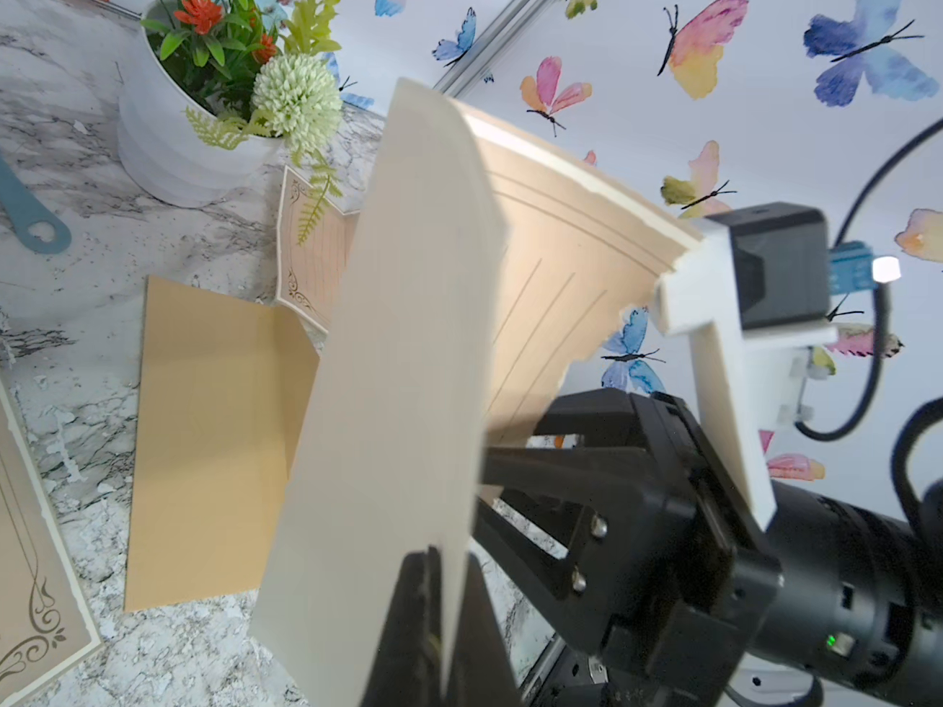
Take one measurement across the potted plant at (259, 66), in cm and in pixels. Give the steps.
Physical span ≈ 13.5 cm
Edges: (135, 56), (331, 73)
Apparent span = √((331 - 135)² + (73 - 56)²) = 197 px
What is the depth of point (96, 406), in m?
0.32
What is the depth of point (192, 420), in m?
0.36
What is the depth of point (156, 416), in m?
0.34
